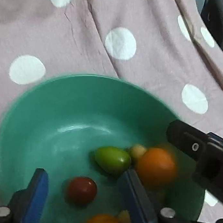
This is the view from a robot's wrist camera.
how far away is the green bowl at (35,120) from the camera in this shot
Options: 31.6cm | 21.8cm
21.8cm
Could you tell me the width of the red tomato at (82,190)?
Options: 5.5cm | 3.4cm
3.4cm
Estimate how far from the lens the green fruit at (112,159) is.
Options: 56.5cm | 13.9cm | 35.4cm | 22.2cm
22.2cm
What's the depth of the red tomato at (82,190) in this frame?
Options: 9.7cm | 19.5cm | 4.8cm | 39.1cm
19.5cm
